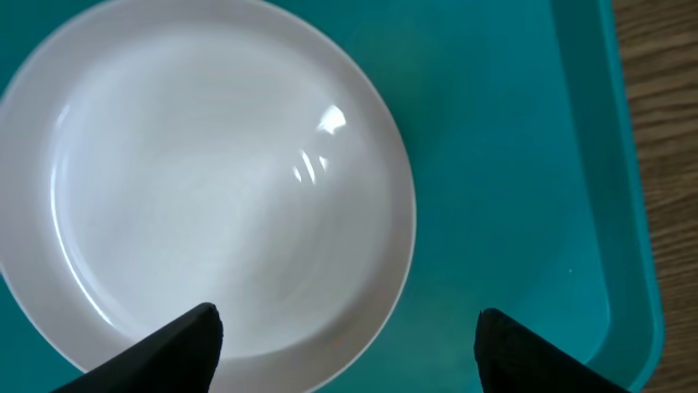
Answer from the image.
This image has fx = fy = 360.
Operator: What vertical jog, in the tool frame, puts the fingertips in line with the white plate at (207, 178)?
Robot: up: 0.7 centimeters
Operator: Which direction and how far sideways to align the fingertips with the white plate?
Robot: left: 6.7 centimeters
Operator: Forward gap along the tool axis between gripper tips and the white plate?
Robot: about 8.3 centimeters
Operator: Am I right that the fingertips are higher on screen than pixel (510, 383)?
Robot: yes
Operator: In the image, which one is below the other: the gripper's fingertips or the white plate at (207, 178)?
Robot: the gripper's fingertips
